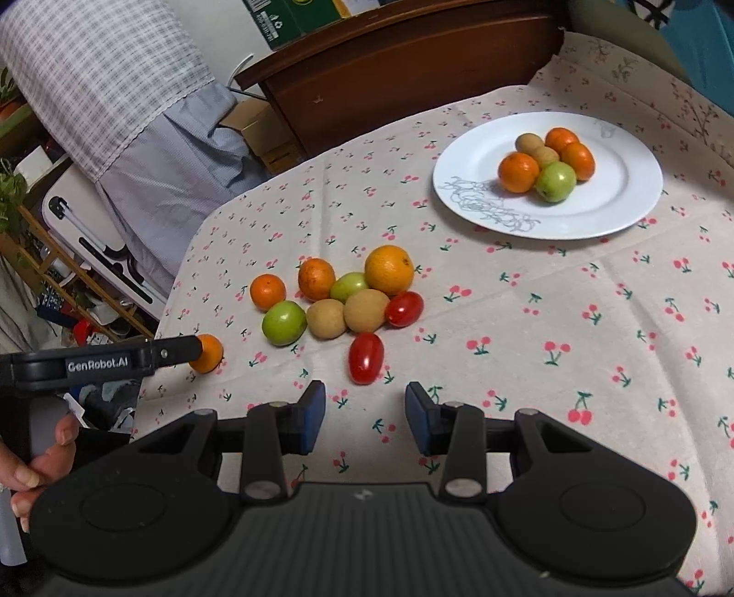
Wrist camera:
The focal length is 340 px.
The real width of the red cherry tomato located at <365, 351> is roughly 20 mm.
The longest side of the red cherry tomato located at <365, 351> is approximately 30 mm.
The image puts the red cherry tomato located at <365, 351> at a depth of 195 mm.
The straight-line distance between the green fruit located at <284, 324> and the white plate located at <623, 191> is 274 mm.
